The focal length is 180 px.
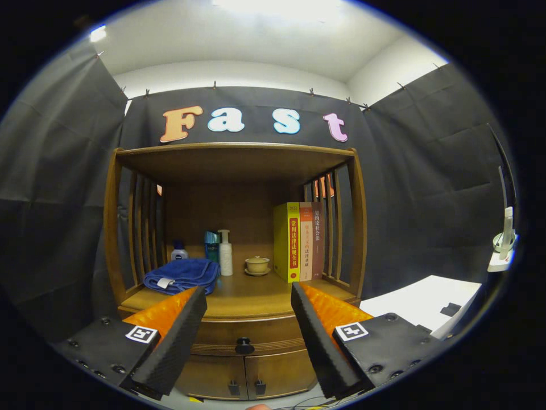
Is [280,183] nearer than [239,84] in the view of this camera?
Yes

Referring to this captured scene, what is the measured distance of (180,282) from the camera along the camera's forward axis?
1.295ft

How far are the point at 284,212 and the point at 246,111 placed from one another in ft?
2.950

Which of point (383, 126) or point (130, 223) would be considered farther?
point (383, 126)

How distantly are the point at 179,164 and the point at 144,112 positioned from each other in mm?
1059

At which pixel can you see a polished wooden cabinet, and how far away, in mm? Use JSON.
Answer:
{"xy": [233, 307], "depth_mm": 362}

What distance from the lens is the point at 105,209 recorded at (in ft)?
0.886

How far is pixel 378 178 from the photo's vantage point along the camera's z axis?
45.04 inches

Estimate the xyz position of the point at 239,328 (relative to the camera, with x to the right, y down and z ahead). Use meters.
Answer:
(-0.063, 0.313, 0.310)

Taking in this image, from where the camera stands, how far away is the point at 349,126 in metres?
1.210

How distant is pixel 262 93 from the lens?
43.86 inches

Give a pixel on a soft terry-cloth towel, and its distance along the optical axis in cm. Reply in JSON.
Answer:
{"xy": [182, 275], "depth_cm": 42.5}

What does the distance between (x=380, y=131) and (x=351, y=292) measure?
1.380 m

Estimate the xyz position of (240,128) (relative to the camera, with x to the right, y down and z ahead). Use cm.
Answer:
(-18.9, -54.5, 103.1)

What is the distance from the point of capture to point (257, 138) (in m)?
1.044

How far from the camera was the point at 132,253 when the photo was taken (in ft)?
1.217

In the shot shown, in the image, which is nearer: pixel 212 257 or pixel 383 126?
pixel 212 257

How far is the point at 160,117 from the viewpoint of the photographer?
940 mm

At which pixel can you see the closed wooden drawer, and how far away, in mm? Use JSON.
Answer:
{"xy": [244, 335], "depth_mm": 314}

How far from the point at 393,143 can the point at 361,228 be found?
1.140m
